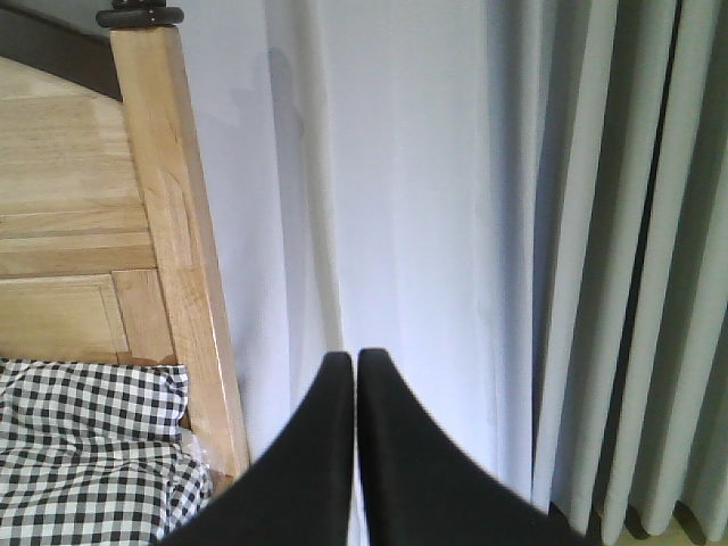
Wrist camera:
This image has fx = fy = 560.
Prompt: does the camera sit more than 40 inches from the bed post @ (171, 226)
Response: no

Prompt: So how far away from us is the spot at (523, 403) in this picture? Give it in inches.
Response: 39.4

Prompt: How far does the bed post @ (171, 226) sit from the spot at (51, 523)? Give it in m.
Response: 0.346

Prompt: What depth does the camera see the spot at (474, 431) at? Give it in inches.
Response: 34.7

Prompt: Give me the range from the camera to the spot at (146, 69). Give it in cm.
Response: 63.0

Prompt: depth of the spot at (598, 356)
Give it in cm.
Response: 97.8

